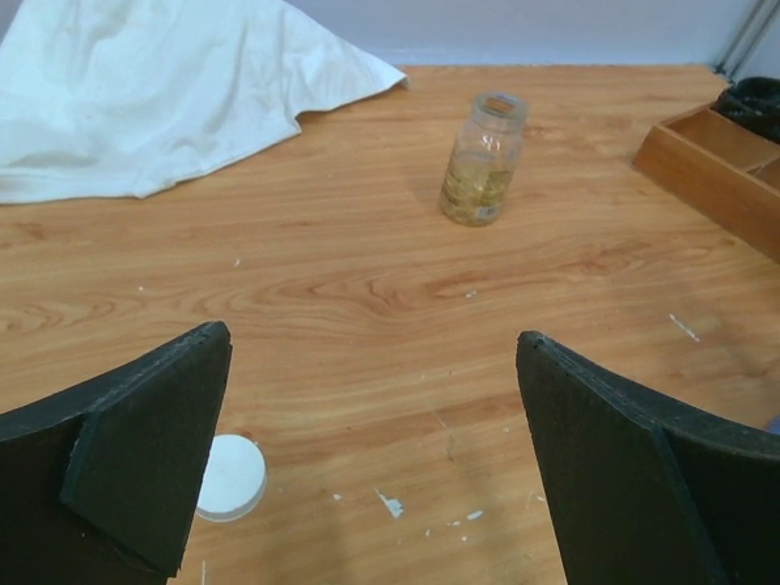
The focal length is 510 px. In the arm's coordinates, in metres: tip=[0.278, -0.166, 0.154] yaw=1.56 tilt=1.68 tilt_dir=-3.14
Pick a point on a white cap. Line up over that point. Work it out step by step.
White cap: at (230, 477)
Going straight down, the gripper lands at: (331, 524)
Offset right in the picture ~ -0.051 m
Offset up in the picture ~ 0.014 m
Picture right, in the arm's axes = (cos(yaw), sin(yaw)) = (cos(1.56), sin(1.56)) = (0.011, 1.000)
Picture up, in the arm's axes = (-sin(yaw), cos(yaw)) = (-1.000, 0.011)
Move = offset right * picture right + offset up * picture up = -0.051 * (0.011, 1.000) + 0.014 * (-1.000, 0.011) = (-0.015, -0.051) m
Target = tip + move = (0.278, -0.166) + (-0.015, -0.051) = (0.263, -0.217) m
Length of the move = sqrt((-0.015)**2 + (-0.051)**2) = 0.053 m
Lined up before the move (within 0.02 m)? 0.053 >= 0.02, so no
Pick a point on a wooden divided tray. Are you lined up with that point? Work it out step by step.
Wooden divided tray: at (689, 173)
Going straight down, the gripper lands at: (331, 524)
Offset right in the picture ~ 0.302 m
Offset up in the picture ~ 0.311 m
Picture right, in the arm's axes = (cos(yaw), sin(yaw)) = (cos(1.56), sin(1.56)) = (0.011, 1.000)
Picture up, in the arm's axes = (-sin(yaw), cos(yaw)) = (-1.000, 0.011)
Move = offset right * picture right + offset up * picture up = 0.302 * (0.011, 1.000) + 0.311 * (-1.000, 0.011) = (-0.308, 0.305) m
Target = tip + move = (0.278, -0.166) + (-0.308, 0.305) = (-0.030, 0.139) m
Length of the move = sqrt((-0.308)**2 + 0.305**2) = 0.433 m
Lined up (within 0.02 m)? 0.433 >= 0.02, so no
